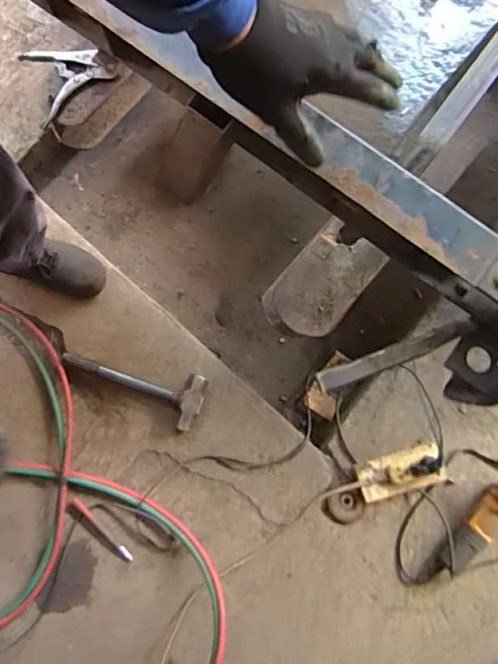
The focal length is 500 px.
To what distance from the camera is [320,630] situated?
48.01 inches

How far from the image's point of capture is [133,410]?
119.0 centimetres

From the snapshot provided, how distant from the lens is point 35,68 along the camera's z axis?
1.20m

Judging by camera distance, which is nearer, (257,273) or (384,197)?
(384,197)

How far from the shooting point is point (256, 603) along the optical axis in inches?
47.35

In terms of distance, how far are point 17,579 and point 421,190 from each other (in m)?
1.16

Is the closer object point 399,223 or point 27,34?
point 399,223

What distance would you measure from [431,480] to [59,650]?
0.91m

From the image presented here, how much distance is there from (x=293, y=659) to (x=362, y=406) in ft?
1.87

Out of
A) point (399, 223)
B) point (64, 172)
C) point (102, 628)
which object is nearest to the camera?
point (399, 223)

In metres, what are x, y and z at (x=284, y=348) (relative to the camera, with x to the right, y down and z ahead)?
(0.080, 0.033, 1.334)

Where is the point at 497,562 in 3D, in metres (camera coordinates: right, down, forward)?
(0.533, 0.497, 1.270)

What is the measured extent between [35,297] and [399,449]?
3.054 feet

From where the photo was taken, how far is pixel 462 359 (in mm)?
606

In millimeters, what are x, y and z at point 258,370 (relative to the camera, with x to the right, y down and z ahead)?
(13, 90, 1343)

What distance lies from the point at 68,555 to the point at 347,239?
0.96 metres

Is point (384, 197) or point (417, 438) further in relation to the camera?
point (417, 438)

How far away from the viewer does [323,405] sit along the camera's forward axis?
131.9 centimetres

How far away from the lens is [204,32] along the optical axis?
366 mm

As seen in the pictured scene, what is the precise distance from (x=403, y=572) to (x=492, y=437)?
0.37 m

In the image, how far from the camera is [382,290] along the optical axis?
1.38m

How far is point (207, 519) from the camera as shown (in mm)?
1203

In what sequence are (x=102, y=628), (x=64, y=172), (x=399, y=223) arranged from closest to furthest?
(x=399, y=223), (x=102, y=628), (x=64, y=172)
